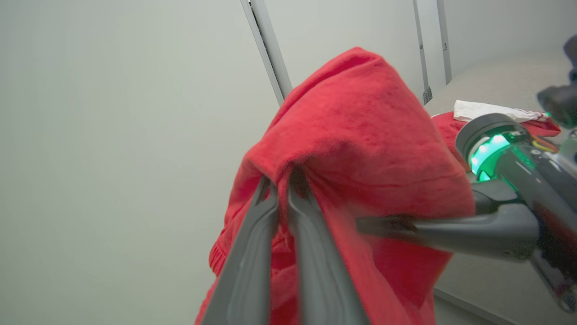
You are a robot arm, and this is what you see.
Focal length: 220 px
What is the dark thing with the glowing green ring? It appears to be part of another robot arm.
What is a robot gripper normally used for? Grasping and moving objects.
Estimate the distance between the camera and the cloth at <360, 135>. A rough figure will do. ~9cm
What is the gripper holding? It is holding a piece of red fabric.
